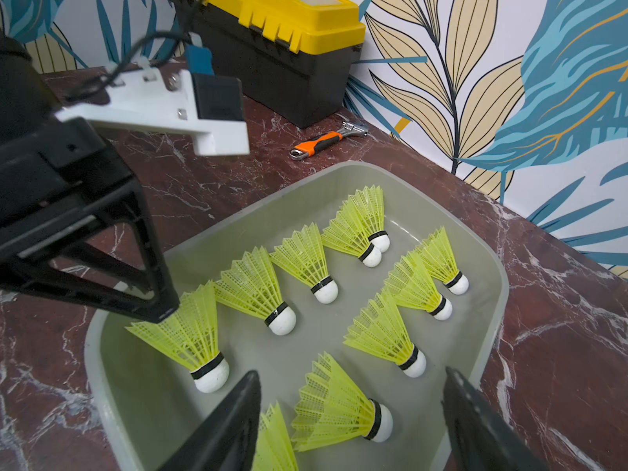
Which way is the orange-handled wrench @ column 306, row 148 from the fingertips, left or right, and how far?
Answer: Left 0.08 meters
How far left or right, up or down, and forward or back must the fingertips move to reach the shuttlecock @ column 338, row 416?
Answer: Left 0.01 meters, down 0.11 meters, forward 0.06 meters
Is the orange-handled wrench @ column 306, row 148 still farther away than 0.2 meters along the line the tool tip is pointing? Write 1 for yes and 0 for no.
Answer: 1
